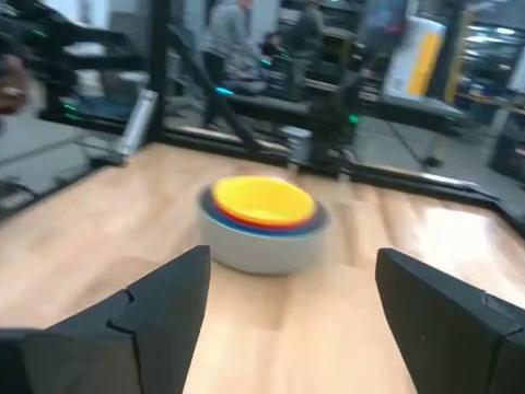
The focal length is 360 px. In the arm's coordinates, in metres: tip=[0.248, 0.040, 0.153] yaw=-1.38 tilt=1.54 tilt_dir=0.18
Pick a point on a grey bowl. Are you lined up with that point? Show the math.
Grey bowl: pixel (260, 251)
Going straight down, the gripper lands: below the picture
Error right in the picture ≈ 0.004 m
Error up in the picture ≈ 0.220 m
Picture right, in the arm's axes = (cos(yaw), sin(yaw)) = (cos(-1.38), sin(-1.38)) = (0.190, -0.982)
Picture up, in the arm's axes = (-sin(yaw), cos(yaw)) = (0.982, 0.190)
Move = error right × picture right + error up × picture up = 0.004 × (0.190, -0.982) + 0.220 × (0.982, 0.190) = (0.217, 0.038) m
Goal = tip + move = (0.248, 0.040) + (0.217, 0.038) = (0.465, 0.078) m
Distance to move = √(0.217² + 0.038²) = 0.220 m
Lined up (within 0.02 m)? 0.220 ≥ 0.02, so no
